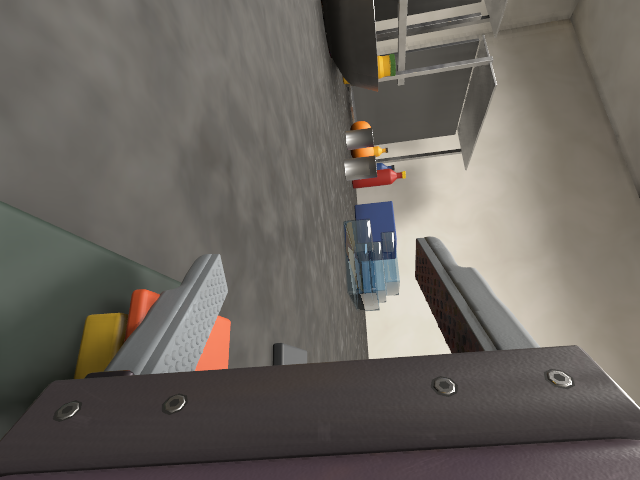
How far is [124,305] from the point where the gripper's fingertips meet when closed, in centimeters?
8.2

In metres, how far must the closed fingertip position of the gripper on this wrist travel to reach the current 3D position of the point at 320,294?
0.50

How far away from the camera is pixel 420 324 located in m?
2.81

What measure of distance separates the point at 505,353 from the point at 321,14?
1307 millimetres

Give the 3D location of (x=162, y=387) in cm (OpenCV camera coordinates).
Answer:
(-3.1, 2.9, 7.3)

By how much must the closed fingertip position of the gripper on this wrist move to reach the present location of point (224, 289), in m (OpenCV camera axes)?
(-0.042, 0.011, -0.002)

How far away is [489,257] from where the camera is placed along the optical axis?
289.3cm

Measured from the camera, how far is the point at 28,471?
6.0 centimetres

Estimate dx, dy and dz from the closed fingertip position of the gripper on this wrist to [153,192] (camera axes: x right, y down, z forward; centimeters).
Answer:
(-8.7, -3.6, 2.7)

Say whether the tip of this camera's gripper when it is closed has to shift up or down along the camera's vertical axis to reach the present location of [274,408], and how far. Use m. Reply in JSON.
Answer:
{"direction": "down", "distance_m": 0.019}

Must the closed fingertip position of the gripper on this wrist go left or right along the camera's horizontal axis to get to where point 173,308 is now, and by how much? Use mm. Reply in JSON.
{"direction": "left", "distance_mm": 48}

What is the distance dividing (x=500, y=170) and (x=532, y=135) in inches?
17.63

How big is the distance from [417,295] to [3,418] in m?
2.95

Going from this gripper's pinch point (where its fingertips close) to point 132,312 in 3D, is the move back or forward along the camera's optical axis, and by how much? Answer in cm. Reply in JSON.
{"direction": "back", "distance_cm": 4.3}

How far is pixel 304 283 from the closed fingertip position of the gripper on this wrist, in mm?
376

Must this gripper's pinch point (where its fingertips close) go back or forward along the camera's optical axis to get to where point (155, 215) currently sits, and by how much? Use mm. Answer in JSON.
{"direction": "forward", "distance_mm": 27}

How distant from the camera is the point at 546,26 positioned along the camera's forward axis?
356.6cm

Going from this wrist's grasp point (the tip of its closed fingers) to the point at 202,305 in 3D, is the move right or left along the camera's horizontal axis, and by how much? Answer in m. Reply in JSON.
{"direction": "left", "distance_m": 0.043}

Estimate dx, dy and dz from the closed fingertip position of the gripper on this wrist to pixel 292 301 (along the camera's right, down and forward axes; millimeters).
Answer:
(-34, 66, 292)

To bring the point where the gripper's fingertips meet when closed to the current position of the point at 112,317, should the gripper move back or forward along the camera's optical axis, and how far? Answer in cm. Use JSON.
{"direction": "back", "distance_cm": 3.9}
